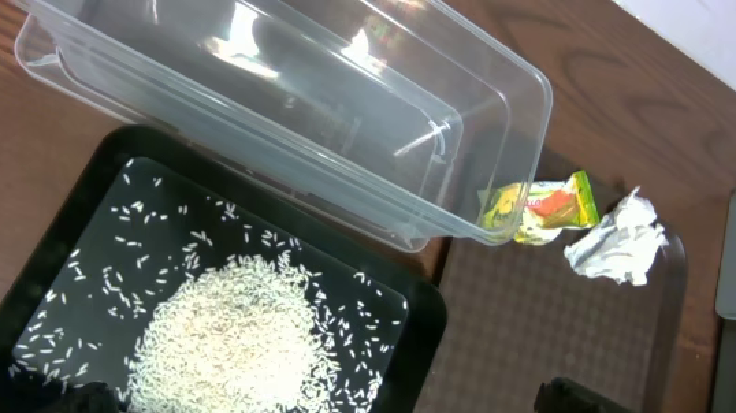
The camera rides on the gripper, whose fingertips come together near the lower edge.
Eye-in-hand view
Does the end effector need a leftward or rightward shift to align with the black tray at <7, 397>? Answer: Left for the black tray at <7, 397>.
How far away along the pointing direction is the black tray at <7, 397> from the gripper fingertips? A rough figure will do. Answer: Around 127 mm forward.
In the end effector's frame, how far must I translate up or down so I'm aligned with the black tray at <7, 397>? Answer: Go 126 mm down.
